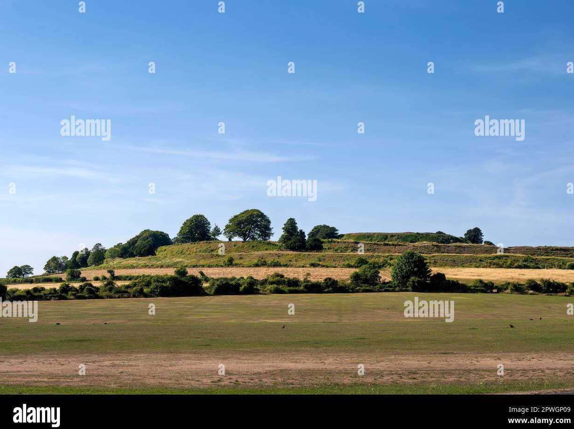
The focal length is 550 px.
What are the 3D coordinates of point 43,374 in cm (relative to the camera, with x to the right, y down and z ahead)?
(-962, 632, 2191)

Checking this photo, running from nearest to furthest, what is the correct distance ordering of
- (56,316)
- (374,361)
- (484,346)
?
1. (374,361)
2. (484,346)
3. (56,316)

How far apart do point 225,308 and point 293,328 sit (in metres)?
20.5

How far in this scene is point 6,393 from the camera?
1689 cm

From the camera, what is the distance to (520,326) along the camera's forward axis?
137ft

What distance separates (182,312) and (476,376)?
1585 inches

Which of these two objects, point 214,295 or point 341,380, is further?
point 214,295

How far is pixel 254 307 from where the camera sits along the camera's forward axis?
6135 centimetres

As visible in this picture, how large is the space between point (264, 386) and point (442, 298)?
56.3 metres

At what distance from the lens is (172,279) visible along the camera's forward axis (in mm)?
79086

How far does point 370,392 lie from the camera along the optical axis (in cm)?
1783

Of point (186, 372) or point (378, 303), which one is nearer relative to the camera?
point (186, 372)

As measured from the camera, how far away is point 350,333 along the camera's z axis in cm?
3761

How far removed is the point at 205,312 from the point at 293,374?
36.1 metres

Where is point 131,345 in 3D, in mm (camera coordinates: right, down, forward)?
(-8886, 7479, 31693)

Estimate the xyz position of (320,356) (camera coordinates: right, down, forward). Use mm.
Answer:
(1675, 7000, 27252)

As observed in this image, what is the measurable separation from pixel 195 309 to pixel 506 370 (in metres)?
41.4

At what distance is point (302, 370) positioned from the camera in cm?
2302

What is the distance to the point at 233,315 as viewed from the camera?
2087 inches

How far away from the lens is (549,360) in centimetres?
2514

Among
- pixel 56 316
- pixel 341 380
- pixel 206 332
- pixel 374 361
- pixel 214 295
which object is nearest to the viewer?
pixel 341 380

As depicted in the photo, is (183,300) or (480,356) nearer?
(480,356)

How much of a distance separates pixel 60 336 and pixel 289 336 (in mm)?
14913
